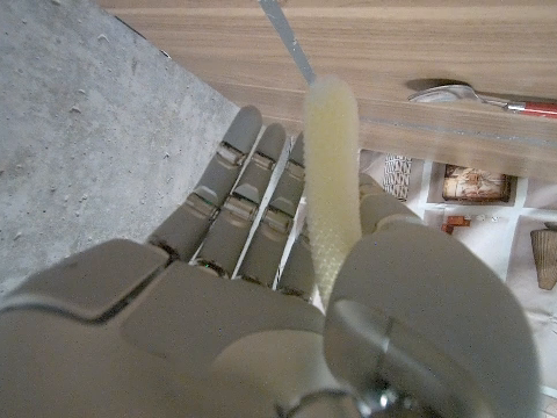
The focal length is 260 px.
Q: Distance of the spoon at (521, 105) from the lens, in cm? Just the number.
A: 26.0
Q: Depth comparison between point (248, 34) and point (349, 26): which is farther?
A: point (248, 34)
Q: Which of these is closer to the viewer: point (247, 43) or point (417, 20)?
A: point (417, 20)
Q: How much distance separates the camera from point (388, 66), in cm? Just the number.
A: 27.2
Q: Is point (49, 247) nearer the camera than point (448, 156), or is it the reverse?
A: point (49, 247)
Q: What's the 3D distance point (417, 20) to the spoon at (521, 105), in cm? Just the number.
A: 15.6
